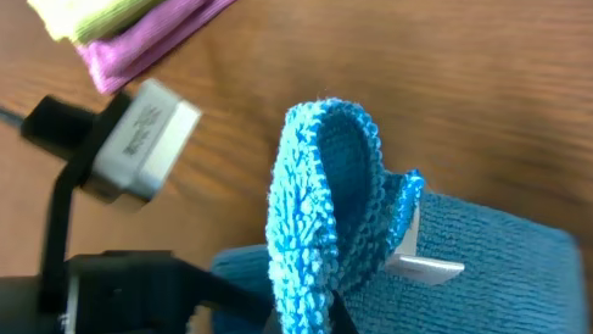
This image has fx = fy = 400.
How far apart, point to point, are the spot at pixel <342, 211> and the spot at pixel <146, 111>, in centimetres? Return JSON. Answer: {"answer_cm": 8.5}
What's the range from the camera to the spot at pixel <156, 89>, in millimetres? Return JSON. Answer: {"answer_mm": 151}
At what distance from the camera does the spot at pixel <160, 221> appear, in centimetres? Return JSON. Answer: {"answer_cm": 27.2}
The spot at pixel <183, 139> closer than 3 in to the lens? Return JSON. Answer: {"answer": false}
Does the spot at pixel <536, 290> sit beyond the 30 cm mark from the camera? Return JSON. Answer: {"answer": false}
